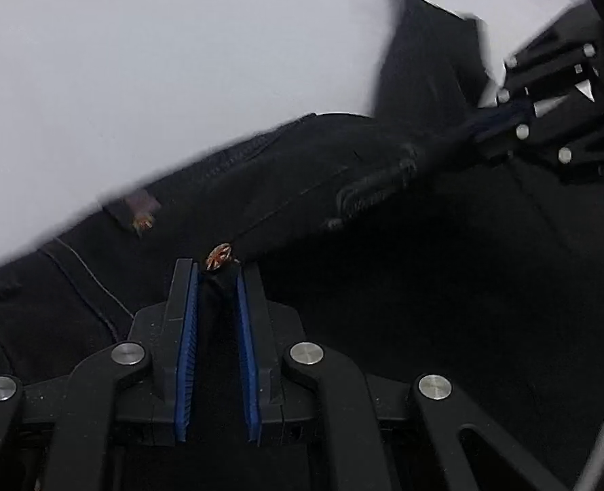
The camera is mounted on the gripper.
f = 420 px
Measured point to point, the white bed at pixel (106, 13) and point (520, 140) are 0.43 m apart.
Looking through the camera, point (97, 120) is about 0.30 m away.
The camera sees the white bed at pixel (106, 13) at a depth of 0.38 m.
Out of point (133, 151) and point (520, 140), the one further from the camera is point (133, 151).
The range from the camera to point (120, 20) is 0.37 m.
The z-distance from the camera to point (204, 2) is 0.44 m.
In camera coordinates, point (119, 420) has a depth of 0.06 m.
